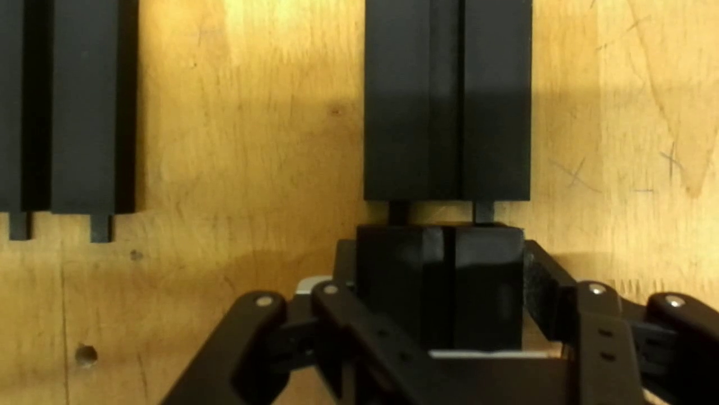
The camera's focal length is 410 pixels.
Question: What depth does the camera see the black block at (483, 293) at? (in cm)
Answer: Approx. 15.1 cm

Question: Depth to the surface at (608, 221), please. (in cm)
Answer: Approx. 17.0 cm

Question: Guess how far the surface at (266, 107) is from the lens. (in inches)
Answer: Approx. 6.8 in

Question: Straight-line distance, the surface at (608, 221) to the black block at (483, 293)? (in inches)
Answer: Approx. 2.6 in

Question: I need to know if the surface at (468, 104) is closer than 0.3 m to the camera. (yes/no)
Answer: Yes

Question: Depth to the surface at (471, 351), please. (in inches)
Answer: Approx. 6.0 in

